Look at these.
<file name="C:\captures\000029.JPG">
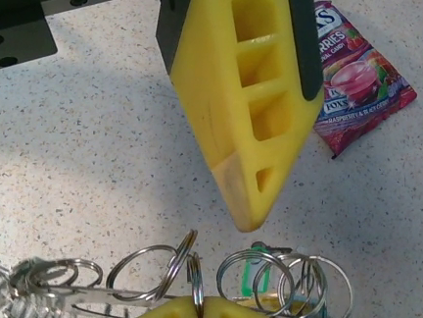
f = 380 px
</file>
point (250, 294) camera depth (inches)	12.9
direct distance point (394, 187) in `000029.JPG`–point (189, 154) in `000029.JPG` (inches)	8.4
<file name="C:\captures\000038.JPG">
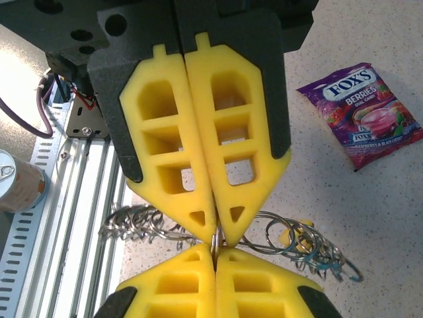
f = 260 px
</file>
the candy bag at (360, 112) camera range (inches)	15.7
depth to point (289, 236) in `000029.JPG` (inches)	14.0
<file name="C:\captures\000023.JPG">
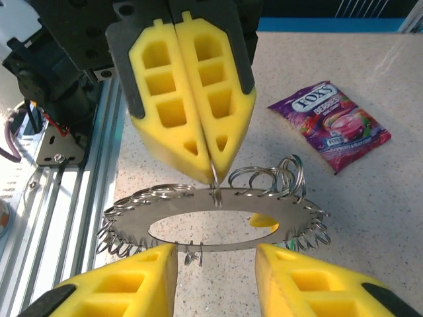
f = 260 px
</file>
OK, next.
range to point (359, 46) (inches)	22.9
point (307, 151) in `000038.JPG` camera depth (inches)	16.1
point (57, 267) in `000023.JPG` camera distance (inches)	12.5
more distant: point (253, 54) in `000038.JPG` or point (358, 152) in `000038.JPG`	point (358, 152) in `000038.JPG`
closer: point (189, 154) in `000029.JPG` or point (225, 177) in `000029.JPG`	point (225, 177) in `000029.JPG`
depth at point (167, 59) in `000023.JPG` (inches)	4.0
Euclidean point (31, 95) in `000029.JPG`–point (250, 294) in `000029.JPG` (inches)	10.8
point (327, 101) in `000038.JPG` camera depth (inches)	16.1
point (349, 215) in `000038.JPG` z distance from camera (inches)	14.9
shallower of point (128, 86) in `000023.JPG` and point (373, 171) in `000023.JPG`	point (128, 86) in `000023.JPG`
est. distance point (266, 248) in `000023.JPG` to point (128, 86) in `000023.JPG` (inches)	3.0
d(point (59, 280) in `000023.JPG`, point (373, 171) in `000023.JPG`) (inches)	18.6
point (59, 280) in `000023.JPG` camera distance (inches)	12.2
